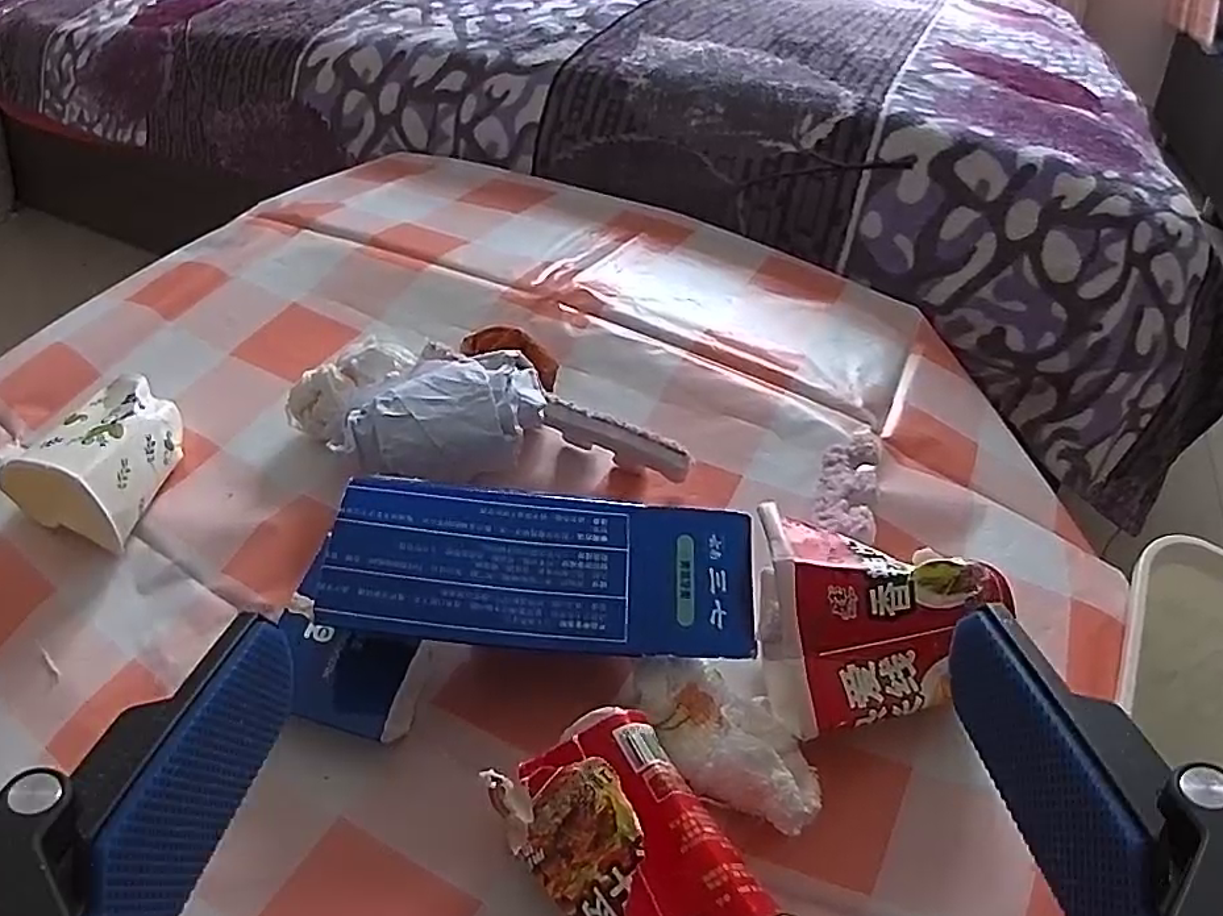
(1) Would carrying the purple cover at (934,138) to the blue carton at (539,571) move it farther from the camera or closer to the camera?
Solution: closer
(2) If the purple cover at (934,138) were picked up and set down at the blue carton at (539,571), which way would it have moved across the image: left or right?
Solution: left
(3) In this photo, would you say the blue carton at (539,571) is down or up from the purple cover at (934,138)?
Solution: down
